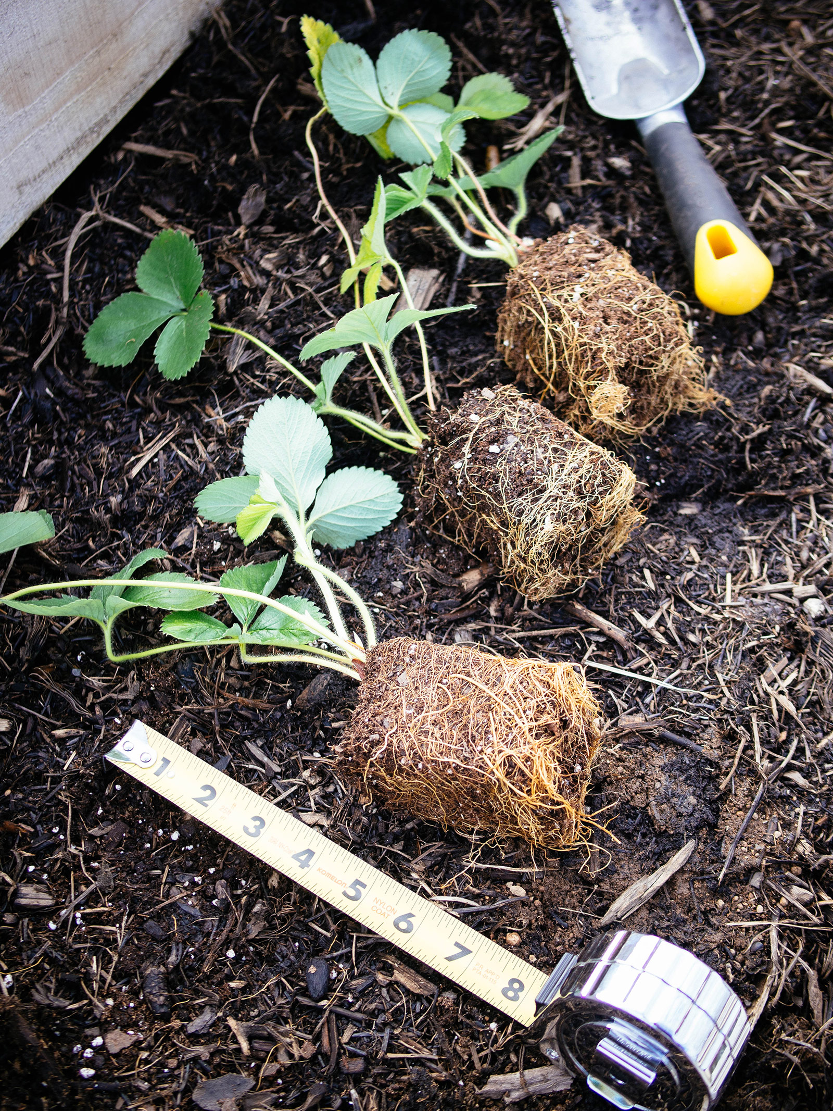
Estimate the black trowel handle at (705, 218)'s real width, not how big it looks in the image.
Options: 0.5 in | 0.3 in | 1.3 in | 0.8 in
1.3 in
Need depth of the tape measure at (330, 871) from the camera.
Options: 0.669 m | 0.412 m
0.412 m
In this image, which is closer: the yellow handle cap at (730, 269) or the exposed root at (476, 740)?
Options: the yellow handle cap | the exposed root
the exposed root
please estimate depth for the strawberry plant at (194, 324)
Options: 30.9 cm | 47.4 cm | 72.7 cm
47.4 cm
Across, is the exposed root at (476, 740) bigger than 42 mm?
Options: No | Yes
Yes
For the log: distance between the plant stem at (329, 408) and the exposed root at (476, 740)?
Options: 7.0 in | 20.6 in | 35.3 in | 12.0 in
7.0 in
